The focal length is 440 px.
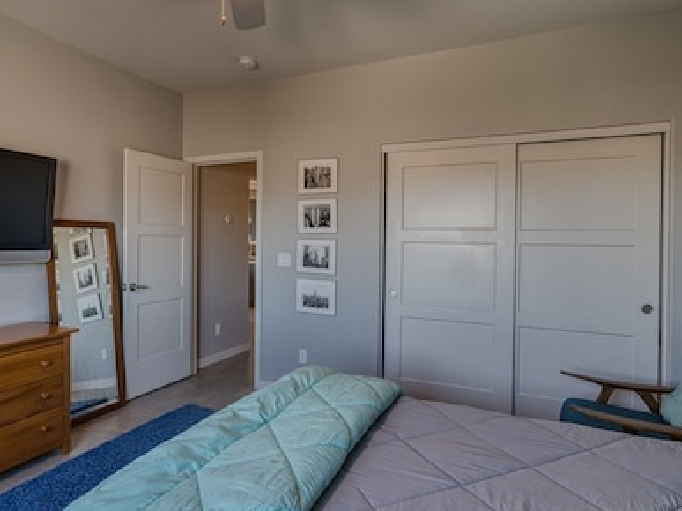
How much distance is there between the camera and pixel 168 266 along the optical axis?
3.88 metres

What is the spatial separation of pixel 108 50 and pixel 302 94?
1.52m

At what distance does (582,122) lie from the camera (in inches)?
115

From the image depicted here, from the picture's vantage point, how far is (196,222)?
13.8 feet

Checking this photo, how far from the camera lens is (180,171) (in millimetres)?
3953

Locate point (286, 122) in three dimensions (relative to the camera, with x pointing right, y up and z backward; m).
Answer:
(-0.49, 1.16, -3.72)

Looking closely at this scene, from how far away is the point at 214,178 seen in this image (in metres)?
4.69

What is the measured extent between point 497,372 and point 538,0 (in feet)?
7.89

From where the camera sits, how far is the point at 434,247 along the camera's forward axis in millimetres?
3358

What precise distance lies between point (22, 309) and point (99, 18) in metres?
1.97

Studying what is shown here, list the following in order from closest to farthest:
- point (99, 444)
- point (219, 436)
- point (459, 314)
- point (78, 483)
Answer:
1. point (219, 436)
2. point (78, 483)
3. point (99, 444)
4. point (459, 314)

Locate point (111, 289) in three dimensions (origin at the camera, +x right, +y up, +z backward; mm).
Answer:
(-1850, -271, -3390)

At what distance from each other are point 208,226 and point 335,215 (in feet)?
5.81

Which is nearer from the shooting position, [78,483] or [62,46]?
[78,483]

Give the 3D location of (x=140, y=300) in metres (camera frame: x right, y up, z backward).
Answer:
(-1.72, -0.38, -3.61)

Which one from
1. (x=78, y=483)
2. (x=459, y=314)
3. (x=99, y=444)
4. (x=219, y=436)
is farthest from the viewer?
(x=459, y=314)

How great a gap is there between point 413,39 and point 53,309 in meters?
3.15

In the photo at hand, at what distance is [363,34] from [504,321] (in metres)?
2.23

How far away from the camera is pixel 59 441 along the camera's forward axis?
257cm

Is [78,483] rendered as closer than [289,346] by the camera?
Yes

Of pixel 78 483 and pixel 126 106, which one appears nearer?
pixel 78 483

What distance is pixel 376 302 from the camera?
3487 millimetres

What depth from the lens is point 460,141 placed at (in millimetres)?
3230
